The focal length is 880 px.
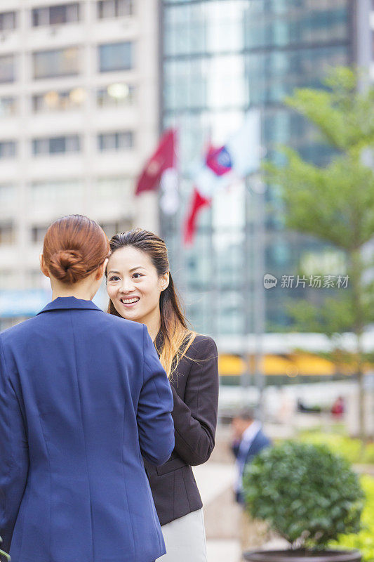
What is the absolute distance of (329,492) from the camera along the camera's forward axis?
470 cm

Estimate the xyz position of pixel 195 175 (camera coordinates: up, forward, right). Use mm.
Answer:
(2007, 16688, 160)

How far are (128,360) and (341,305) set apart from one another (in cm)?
1365

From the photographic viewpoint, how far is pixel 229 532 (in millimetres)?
9086

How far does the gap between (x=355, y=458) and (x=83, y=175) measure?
29513 mm

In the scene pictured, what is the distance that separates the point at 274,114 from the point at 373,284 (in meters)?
24.1

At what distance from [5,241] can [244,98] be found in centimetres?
1293

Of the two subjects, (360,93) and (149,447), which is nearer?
(149,447)

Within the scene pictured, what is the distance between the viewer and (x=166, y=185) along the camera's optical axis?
1855 centimetres

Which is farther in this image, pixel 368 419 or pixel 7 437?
pixel 368 419

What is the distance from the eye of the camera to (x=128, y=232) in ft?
7.97

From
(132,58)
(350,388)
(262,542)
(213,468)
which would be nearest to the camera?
(262,542)

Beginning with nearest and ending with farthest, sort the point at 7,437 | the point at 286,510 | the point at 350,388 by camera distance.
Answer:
the point at 7,437 → the point at 286,510 → the point at 350,388

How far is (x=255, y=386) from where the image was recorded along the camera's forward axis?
108 ft

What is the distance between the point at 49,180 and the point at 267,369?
701 inches

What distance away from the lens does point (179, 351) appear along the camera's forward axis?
2.37 meters

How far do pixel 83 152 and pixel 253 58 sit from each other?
908 cm

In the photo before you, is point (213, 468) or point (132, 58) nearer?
point (213, 468)

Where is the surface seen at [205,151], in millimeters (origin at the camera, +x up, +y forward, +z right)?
(2591, 17578, 379)

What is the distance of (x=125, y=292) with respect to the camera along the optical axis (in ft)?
7.66

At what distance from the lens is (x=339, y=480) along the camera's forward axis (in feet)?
15.7

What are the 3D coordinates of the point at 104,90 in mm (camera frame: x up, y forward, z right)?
(8968, 41344, -3865)

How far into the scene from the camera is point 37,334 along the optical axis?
6.19 feet
